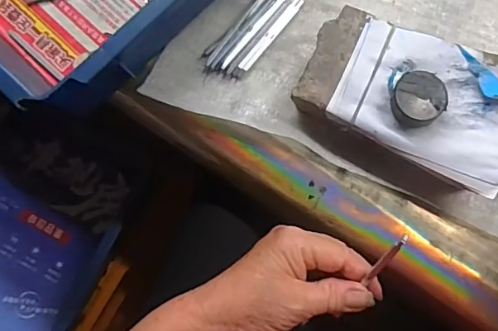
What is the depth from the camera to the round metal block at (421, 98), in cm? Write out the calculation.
Opposite edges: (389, 99), (448, 99)
Actual size parallel to the image plane ≈ 4.3 cm
Size in the image = 448 - 389 = 59 px
Focal length ≈ 500 px
Depth = focal length × actual size / size in the image = 500 × 4.3 / 59 = 36.4 cm
